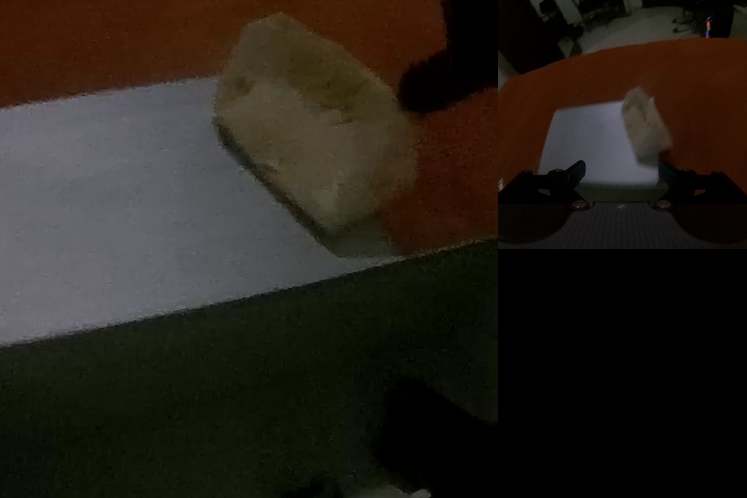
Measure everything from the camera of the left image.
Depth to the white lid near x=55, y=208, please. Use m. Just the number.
0.428
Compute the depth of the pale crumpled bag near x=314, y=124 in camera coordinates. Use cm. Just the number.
44.3
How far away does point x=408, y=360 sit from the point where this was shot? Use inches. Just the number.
17.2
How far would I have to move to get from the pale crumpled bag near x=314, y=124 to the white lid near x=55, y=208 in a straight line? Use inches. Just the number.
7.5
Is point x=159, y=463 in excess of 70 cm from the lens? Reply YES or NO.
NO
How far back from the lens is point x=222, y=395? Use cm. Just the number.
40.1
